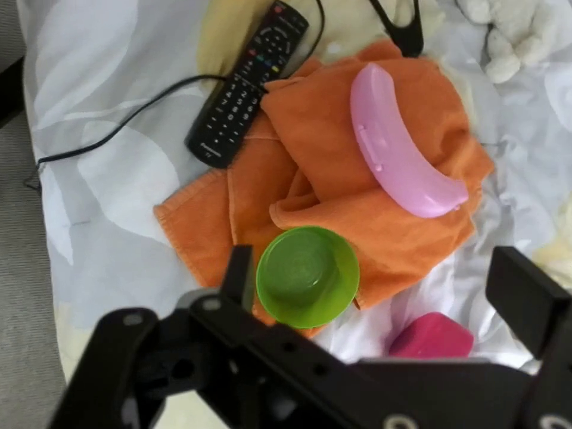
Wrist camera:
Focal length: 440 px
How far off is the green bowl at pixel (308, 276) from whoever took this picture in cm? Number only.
54.0
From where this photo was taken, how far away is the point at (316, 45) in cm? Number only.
54.4
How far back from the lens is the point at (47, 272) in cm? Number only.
106.8
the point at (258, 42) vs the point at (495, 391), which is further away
point at (258, 42)
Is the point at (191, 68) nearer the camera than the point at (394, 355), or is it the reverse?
point at (191, 68)
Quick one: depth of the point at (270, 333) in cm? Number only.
9.5
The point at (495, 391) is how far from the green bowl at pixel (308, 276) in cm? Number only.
45.5
